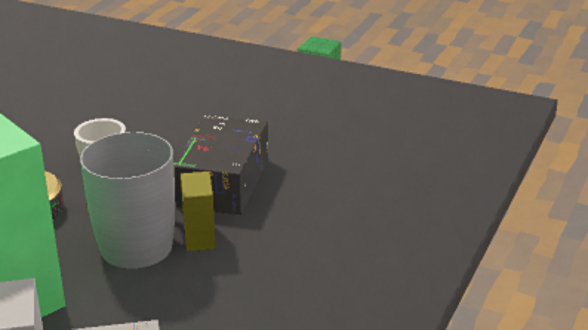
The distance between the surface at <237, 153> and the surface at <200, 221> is 126 millimetres.
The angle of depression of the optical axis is 31°.
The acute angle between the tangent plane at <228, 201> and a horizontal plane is 90°.
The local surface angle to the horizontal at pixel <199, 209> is 90°.
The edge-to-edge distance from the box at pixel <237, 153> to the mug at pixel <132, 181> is 8 millimetres.
